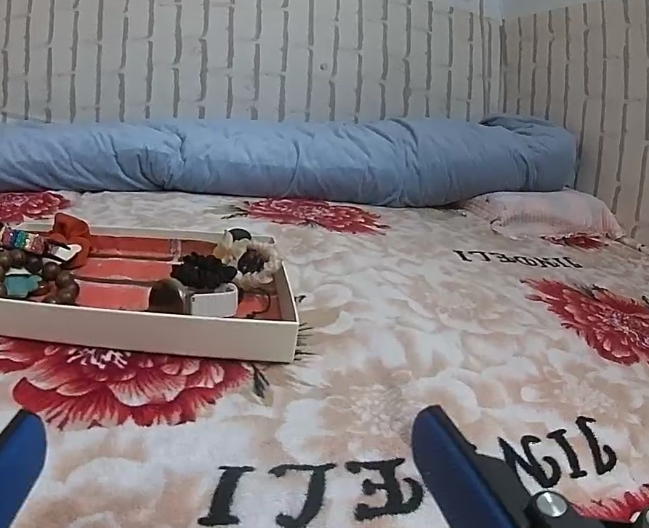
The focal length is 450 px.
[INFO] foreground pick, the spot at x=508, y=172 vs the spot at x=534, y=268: the spot at x=534, y=268
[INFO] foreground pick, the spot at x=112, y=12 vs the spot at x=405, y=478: the spot at x=405, y=478
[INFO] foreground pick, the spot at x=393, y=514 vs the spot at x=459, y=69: the spot at x=393, y=514
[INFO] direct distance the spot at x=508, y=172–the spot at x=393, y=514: 37 in
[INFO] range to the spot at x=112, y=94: 46 in
